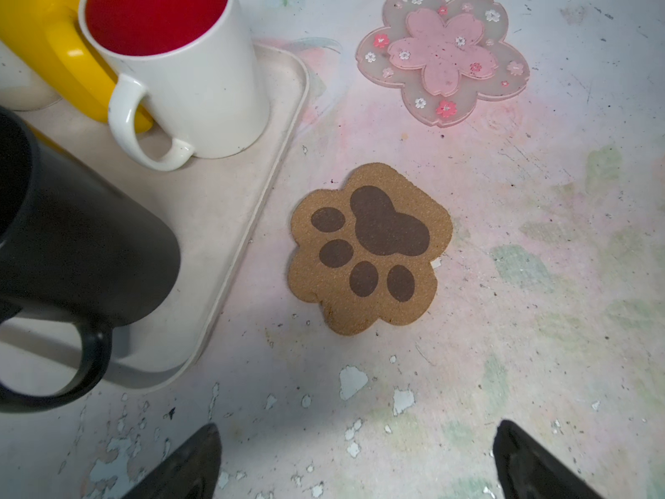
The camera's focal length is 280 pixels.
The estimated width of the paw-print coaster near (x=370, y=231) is 11.9 centimeters.
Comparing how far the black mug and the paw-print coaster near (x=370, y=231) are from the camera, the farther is the paw-print coaster.
